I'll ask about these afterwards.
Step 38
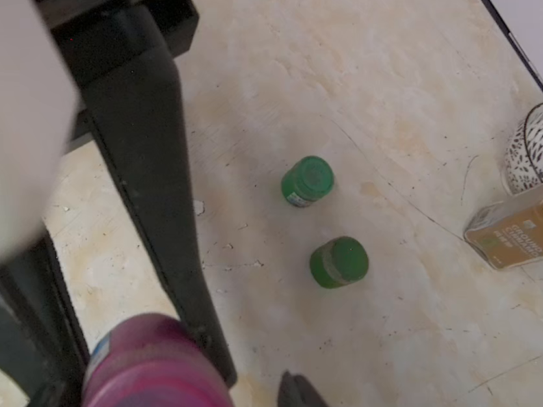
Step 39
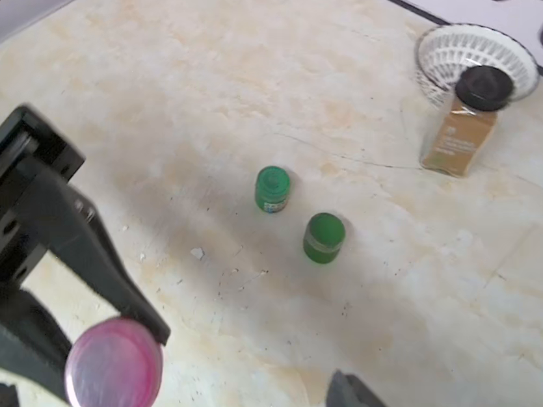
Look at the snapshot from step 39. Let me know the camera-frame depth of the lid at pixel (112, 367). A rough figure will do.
Roughly 0.15 meters.
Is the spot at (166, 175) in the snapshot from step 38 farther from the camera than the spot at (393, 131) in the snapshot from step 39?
No.
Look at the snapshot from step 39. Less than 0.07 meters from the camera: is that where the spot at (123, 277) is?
No.
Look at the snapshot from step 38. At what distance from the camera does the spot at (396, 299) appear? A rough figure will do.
Roughly 0.41 meters.
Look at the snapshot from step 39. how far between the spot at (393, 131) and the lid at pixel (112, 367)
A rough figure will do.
Roughly 0.45 meters.
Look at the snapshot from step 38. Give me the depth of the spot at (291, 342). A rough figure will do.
Roughly 0.36 meters.
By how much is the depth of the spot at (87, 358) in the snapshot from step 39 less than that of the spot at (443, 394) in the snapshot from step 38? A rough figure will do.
0.26 meters.
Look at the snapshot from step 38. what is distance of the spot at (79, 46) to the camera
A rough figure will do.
Roughly 0.08 meters.
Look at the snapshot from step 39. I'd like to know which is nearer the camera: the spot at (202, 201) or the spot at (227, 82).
The spot at (202, 201).
